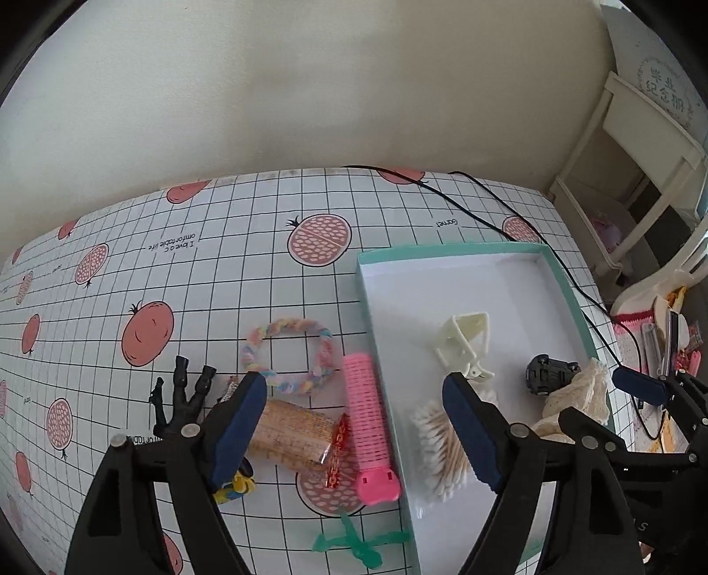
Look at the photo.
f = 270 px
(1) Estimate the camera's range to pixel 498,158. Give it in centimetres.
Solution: 38.4
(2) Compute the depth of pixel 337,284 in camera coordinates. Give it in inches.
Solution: 9.6
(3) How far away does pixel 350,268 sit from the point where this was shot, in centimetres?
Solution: 25.4
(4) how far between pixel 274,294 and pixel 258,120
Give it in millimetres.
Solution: 274
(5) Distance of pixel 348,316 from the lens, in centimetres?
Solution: 23.2
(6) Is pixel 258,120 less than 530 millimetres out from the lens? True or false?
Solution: true
